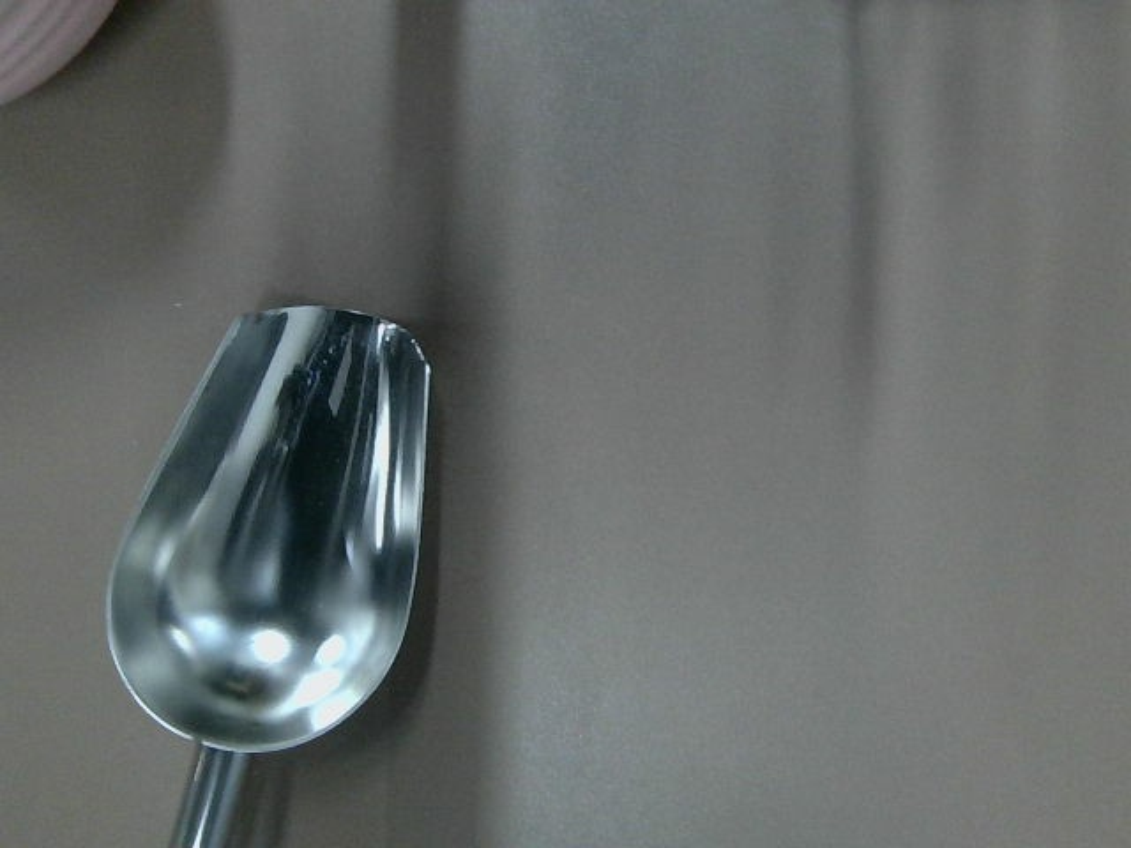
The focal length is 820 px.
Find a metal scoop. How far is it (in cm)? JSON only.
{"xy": [260, 599], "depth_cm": 26.0}
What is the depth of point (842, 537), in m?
0.30
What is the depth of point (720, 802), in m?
0.30
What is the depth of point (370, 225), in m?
0.30
